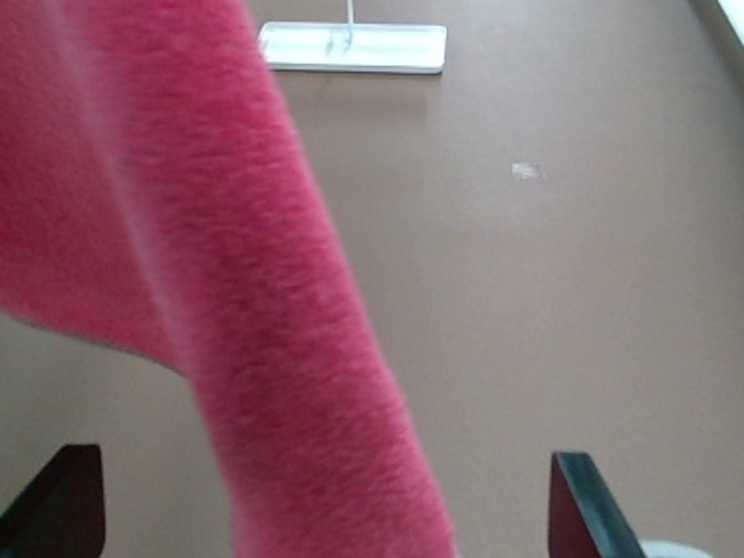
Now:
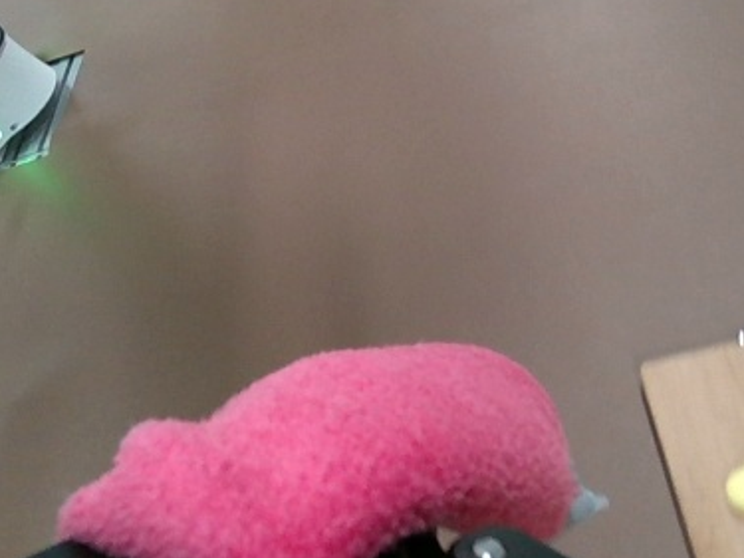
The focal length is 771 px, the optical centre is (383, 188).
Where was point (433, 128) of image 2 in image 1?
hidden
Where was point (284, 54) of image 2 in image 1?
hidden
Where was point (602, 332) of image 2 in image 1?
out of view
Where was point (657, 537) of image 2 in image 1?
out of view
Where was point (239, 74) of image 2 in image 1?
hidden
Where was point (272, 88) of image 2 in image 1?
hidden
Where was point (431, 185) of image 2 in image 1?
hidden
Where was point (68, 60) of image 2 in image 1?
out of view
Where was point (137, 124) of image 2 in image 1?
out of view
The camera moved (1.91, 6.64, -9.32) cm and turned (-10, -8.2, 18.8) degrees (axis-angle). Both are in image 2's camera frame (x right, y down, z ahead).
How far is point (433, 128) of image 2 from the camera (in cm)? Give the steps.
In image 1: hidden, so can't triangulate
Depth ≈ 70.0 cm
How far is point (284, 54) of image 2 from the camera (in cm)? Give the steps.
In image 1: hidden, so can't triangulate
Depth ≈ 85.2 cm
